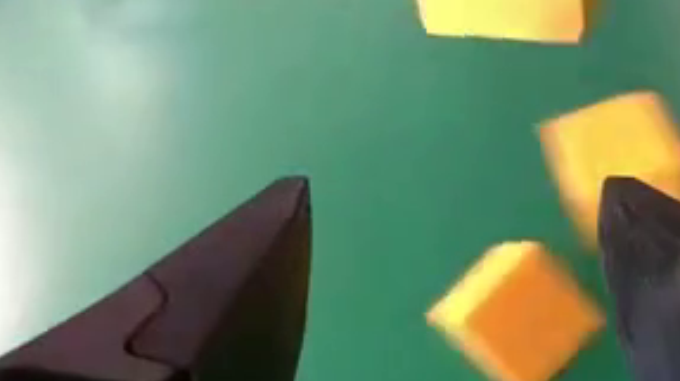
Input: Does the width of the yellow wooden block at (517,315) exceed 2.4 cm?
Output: Yes.
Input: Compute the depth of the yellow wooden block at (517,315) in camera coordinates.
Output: ~20 cm.
